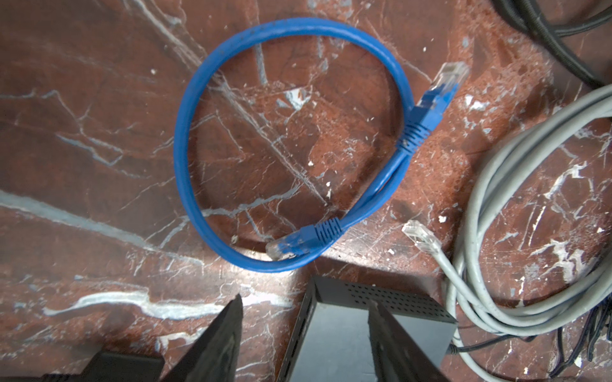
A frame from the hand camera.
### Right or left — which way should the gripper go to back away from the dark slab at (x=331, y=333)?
left

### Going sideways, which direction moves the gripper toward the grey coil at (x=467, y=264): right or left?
right

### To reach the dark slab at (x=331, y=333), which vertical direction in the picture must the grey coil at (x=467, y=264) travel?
down

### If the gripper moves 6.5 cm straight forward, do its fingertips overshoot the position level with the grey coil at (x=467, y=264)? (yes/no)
yes

